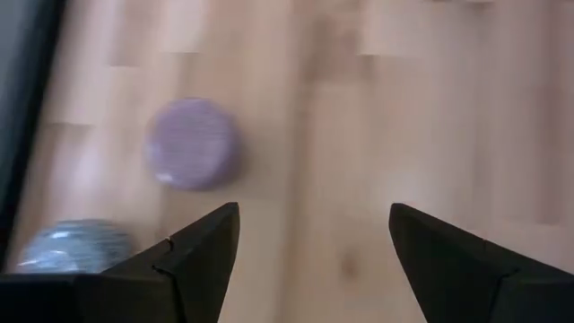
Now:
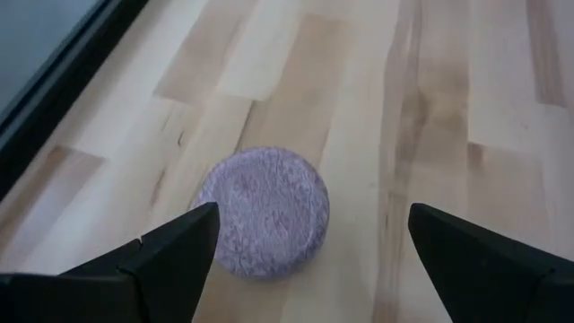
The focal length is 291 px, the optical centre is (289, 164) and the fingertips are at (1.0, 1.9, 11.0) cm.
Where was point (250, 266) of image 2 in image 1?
[180, 182]
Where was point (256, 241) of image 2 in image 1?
[183, 167]
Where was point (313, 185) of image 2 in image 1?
[217, 121]
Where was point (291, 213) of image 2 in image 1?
[204, 144]
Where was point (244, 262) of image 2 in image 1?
[176, 180]
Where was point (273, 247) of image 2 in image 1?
[194, 168]
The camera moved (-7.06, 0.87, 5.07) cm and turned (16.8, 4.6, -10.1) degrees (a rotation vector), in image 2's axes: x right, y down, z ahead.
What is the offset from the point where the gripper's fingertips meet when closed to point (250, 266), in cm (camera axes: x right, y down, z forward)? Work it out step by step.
Match in image 1: (180, 182)
Lens distortion: small
Without the rotation = (180, 182) rotated by (-16.8, -4.6, 10.1) degrees = (136, 250)
Shift in x = 136 - 250 = -114 px
Pixels from centre = 136 - 289 = -153 px
Depth = (focal length * move right - pixels from centre * move ahead) / shift = (291 * (-7.06) - (-153) * 5.07) / (-114) = (-2054.46 - (-775.71)) / (-114) = -1278.75 / (-114) = 11.2 cm
Right of the camera = (x - centre x) * depth / focal length = (250 - 289) * 11.2 / 291 = -1.5 cm
Down from the camera = (y - centre y) * depth / focal length = (266 - 164) * 11.2 / 291 = 3.9 cm
From the fingertips = (right, down, depth) - fingertips = (-1.5, 3.9, 11.2) - (1.0, 1.9, 11.0) = (-2.5, 2.0, 0.2) cm
Is that point where the fingertips would close? no
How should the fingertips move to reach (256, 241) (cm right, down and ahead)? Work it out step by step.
Match in image 1: (183, 167)
Lens distortion: small
Without the rotation = (183, 167) rotated by (-16.8, -4.6, 10.1) degrees = (144, 234)
Shift in x = 144 - 256 = -112 px
Pixels from centre = 144 - 289 = -145 px
Depth = (focal length * move right - pixels from centre * move ahead) / shift = (291 * (-7.06) - (-145) * 5.07) / (-112) = (-2054.46 - (-735.15)) / (-112) = -1319.31 / (-112) = 11.8 cm
Right of the camera = (x - centre x) * depth / focal length = (256 - 289) * 11.8 / 291 = -1.3 cm
Down from the camera = (y - centre y) * depth / focal length = (241 - 164) * 11.8 / 291 = 3.1 cm
From the fingertips = (right, down, depth) - fingertips = (-1.3, 3.1, 11.8) - (1.0, 1.9, 11.0) = (-2.3, 1.2, 0.8) cm
Is that point where the fingertips would close? maybe
